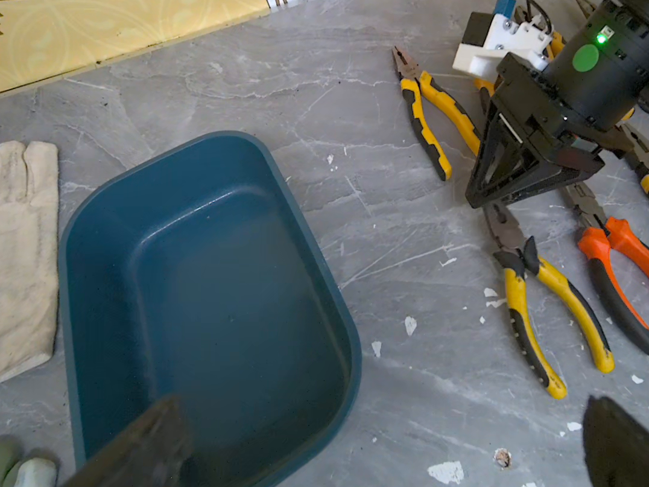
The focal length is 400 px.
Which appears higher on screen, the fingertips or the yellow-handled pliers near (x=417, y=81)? the yellow-handled pliers near (x=417, y=81)
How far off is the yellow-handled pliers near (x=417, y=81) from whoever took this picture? 0.424 metres
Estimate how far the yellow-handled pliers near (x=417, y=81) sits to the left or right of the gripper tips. 0.041 metres right
